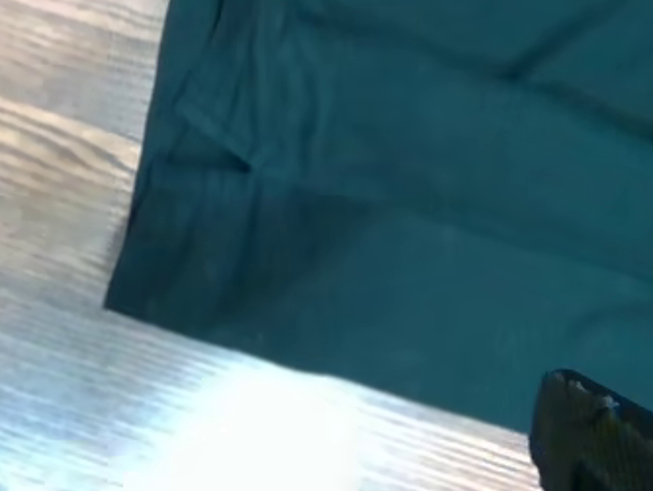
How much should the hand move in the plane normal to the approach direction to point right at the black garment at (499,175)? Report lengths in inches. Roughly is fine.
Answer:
To line the gripper up with the black garment at (499,175) in its own frame, it should move 5 inches to the right and 2 inches down.
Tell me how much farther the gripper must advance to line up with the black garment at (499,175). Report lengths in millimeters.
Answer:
Roughly 182 millimeters.
